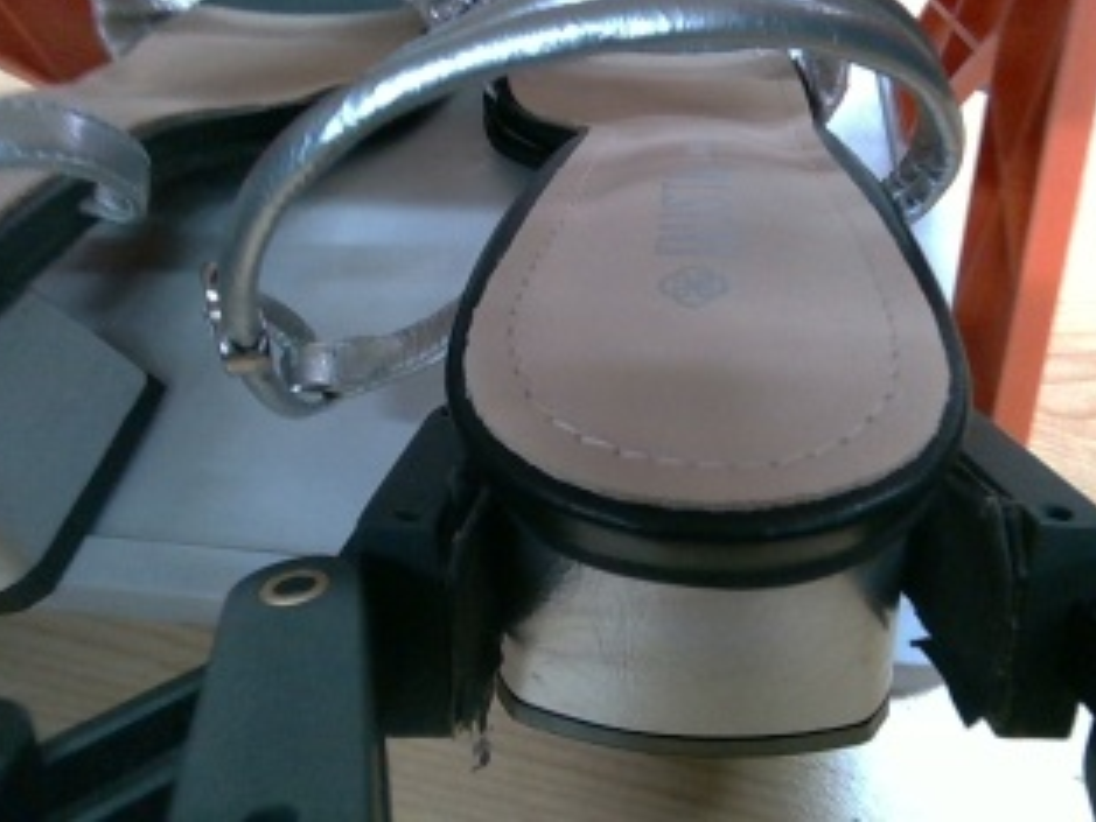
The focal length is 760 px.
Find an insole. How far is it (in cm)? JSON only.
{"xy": [709, 358], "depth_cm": 7.8}
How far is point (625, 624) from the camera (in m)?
0.073
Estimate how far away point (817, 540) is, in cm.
6.7
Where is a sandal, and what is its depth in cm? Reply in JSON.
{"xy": [22, 397], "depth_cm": 12.5}
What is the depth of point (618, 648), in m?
0.075
